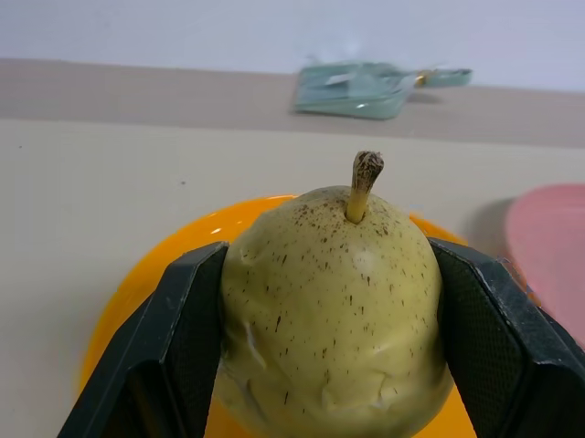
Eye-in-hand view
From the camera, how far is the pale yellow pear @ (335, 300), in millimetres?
70mm
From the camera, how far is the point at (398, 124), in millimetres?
406mm
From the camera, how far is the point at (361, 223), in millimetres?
79mm
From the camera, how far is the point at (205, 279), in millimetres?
80mm
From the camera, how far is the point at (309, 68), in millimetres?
515mm
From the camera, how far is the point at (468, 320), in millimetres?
73mm
